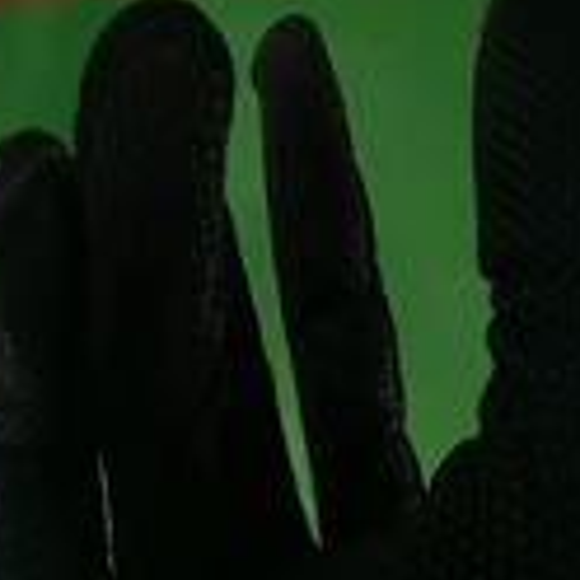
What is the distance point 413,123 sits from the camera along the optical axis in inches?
16.76

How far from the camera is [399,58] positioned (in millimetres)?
420

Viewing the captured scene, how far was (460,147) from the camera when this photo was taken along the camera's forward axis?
431 millimetres

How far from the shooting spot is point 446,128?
429 mm

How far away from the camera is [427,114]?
1.399 ft
